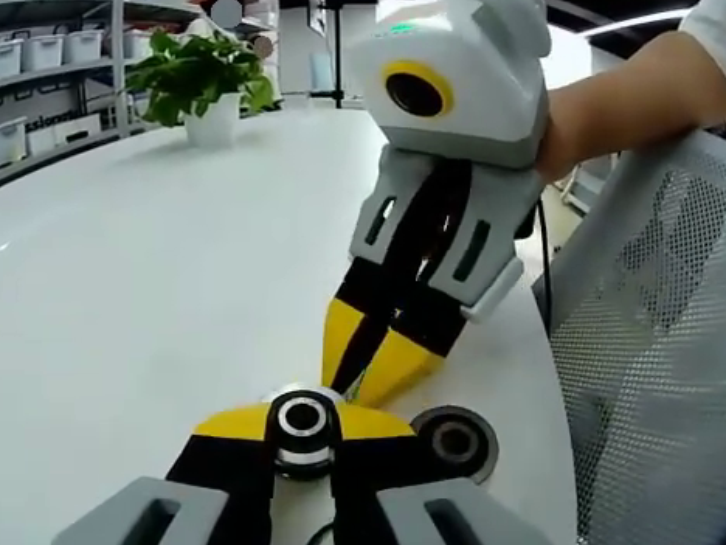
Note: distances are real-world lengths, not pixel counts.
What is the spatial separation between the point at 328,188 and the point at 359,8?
576.8 cm

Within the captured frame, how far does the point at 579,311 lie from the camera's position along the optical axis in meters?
0.20

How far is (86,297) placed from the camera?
19.1 centimetres

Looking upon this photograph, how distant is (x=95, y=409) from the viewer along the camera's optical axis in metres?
0.12

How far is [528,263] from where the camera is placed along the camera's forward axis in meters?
0.29

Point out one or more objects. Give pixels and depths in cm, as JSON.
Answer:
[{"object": "metal wheel", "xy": [303, 424], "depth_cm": 12.4}]

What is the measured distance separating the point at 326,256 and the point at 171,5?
3128mm

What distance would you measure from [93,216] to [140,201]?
0.07 metres

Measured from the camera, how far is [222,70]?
57.0cm

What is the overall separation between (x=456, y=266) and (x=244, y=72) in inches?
28.05

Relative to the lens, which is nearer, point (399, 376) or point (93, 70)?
point (399, 376)

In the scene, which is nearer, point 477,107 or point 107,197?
point 477,107

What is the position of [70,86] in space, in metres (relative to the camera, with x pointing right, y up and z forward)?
(-2.277, 1.490, 1.498)

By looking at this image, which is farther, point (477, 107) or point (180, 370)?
point (180, 370)

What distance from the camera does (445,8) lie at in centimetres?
9.0

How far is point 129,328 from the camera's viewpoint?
0.17m

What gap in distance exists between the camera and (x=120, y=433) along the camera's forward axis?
0.11m

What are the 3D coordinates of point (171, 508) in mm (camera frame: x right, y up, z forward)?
(-38, -51, 47)
